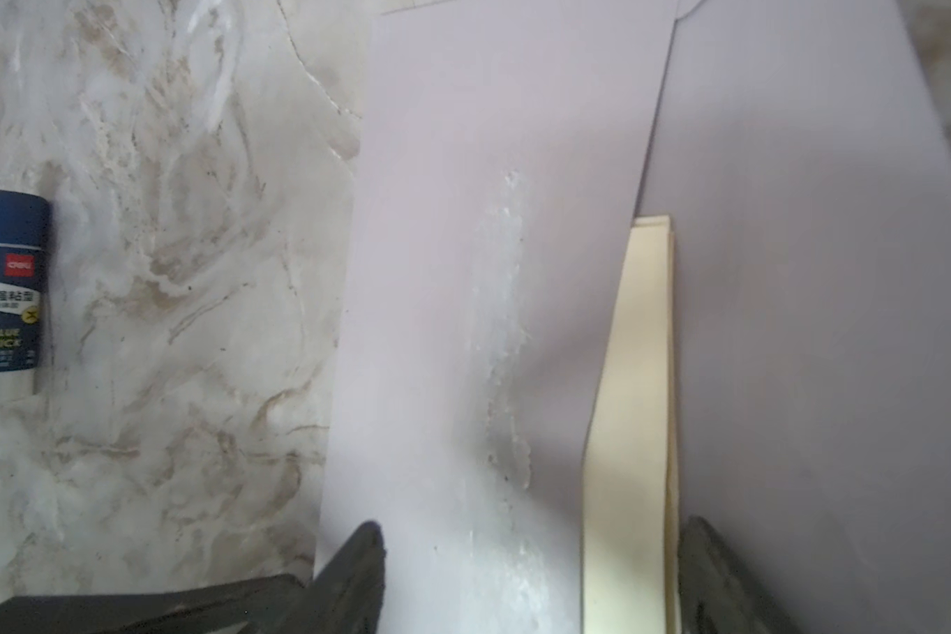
(1) Which border of the image, left or right, is nearer to the envelope?
(A) left
(B) right
Solution: (B) right
(2) Suppose two copies of the envelope slid sideways at the same speed in opposite directions. Which way, right or left, is the one that exits the photo last going?
(A) left
(B) right
Solution: (A) left
